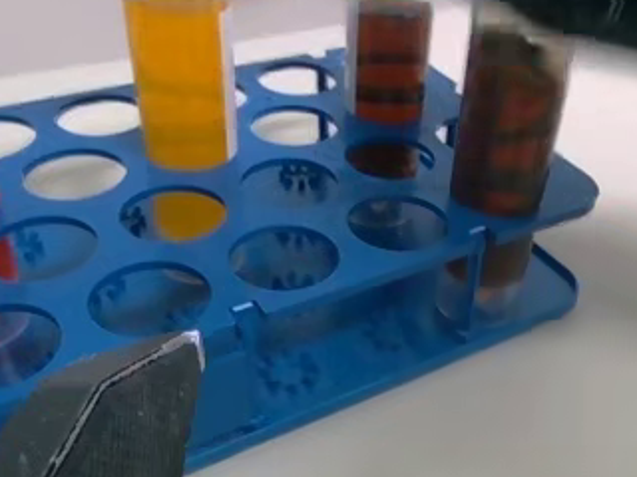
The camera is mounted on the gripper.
Depth ordering question: pixel 636,313 in front of pixel 86,384 relative to the camera? Nope
Kindly provide the distance between pixel 217,295 and pixel 351,207. Measure in centimeters. No need to be exact. Approx. 5 cm
Of pixel 217,295 and pixel 351,207, which has the smaller depth? Pixel 217,295
